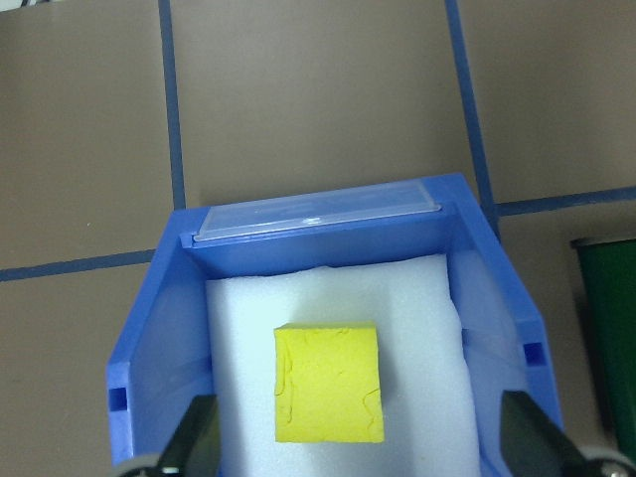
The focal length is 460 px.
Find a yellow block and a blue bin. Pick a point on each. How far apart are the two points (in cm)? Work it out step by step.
Yellow block: at (328, 380), depth ≈ 25.2 cm
Blue bin: at (394, 221), depth ≈ 28.7 cm
Gap across the image ≈ 9.8 cm
Depth gap = 28.7 - 25.2 = 3.5 cm
Distance = sqrt(gap across the image^2 + depth gap^2) = sqrt(9.8^2 + 3.5^2) = 10.4 cm
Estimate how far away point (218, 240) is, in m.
0.296
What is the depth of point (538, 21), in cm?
36.2
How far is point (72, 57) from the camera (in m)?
0.397
